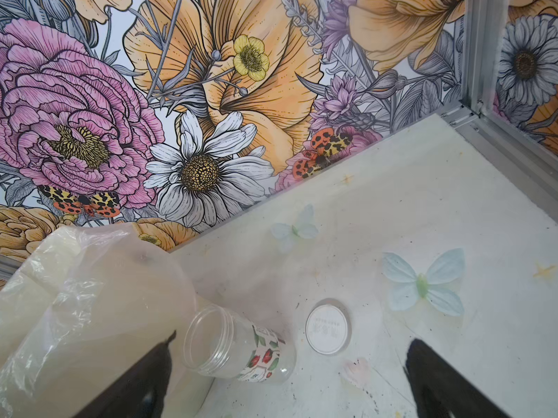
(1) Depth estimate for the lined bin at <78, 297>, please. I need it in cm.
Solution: The lined bin at <78, 297> sits about 21.8 cm away.
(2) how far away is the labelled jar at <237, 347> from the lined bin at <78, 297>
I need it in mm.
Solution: Roughly 156 mm in a straight line.
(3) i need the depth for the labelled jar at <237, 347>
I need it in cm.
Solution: Looks like 24.5 cm.
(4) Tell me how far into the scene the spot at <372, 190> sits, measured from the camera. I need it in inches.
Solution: It's 17.4 in away.
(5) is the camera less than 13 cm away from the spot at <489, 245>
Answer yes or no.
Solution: no
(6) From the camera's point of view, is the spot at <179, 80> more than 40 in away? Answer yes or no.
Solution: no
